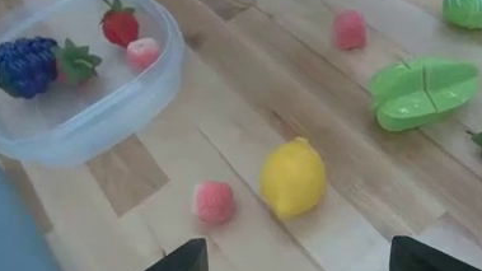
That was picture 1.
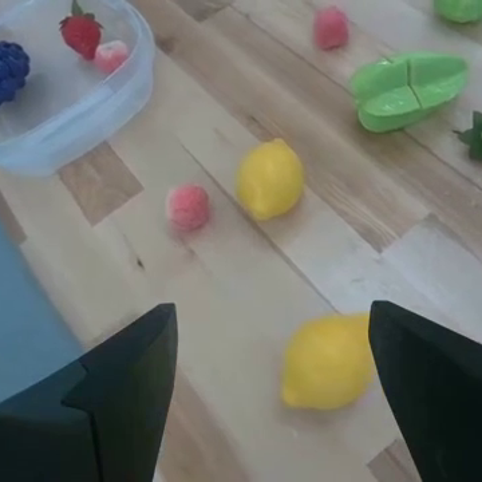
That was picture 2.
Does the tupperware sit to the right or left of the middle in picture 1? left
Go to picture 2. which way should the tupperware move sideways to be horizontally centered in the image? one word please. right
